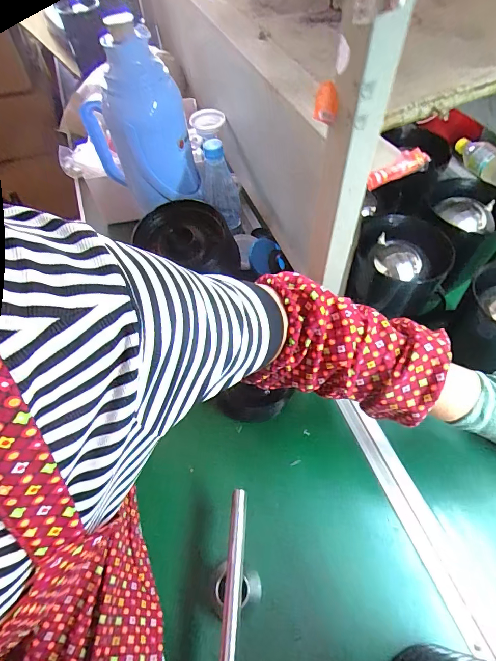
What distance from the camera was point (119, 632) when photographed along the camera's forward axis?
0.379 metres

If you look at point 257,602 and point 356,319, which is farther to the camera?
point 257,602

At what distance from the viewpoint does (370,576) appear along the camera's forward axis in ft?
1.481

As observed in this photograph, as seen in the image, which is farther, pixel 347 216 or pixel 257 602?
pixel 257 602

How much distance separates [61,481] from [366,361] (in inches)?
10.88

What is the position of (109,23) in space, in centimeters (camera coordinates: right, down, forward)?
(-19.4, -42.9, 51.1)

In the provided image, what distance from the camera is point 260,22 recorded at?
600mm

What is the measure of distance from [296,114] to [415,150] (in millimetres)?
165

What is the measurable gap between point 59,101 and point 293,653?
1.401m

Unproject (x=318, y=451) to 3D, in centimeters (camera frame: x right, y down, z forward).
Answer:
(10.2, 17.8, 53.5)

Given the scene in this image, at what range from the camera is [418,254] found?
0.531m

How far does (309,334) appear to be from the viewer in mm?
348

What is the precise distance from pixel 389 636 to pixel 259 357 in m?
0.368

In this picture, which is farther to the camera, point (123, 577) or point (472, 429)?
point (123, 577)

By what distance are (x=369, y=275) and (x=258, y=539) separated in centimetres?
39.9

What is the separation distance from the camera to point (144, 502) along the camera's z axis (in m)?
0.507

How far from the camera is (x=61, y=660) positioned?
0.349 metres

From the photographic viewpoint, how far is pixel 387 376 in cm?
35.4

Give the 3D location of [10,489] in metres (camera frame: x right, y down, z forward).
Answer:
(-0.130, 0.087, 0.201)

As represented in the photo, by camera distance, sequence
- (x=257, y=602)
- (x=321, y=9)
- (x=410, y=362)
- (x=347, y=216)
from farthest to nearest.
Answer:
1. (x=321, y=9)
2. (x=257, y=602)
3. (x=347, y=216)
4. (x=410, y=362)

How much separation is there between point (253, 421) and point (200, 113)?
0.666 meters

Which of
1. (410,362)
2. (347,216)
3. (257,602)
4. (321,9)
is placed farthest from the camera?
(321,9)

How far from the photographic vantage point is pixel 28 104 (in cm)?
109.5
